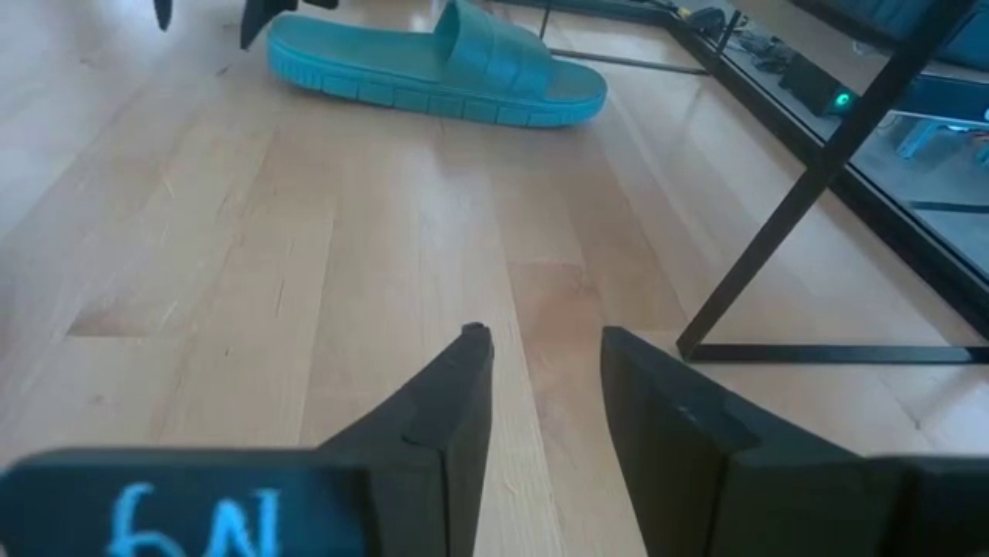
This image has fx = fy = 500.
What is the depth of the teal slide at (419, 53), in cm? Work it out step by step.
Actual size ≈ 26.2 cm
Opposite edges: (271, 32), (603, 79)
Apparent size = √((603 - 271)² + (79 - 32)²) = 335 px
Distance from the camera = focal length × actual size / apparent size = 500 × 26.2 / 335 = 39.1 cm
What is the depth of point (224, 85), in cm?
36.7
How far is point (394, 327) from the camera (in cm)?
23.3
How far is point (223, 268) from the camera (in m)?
0.24
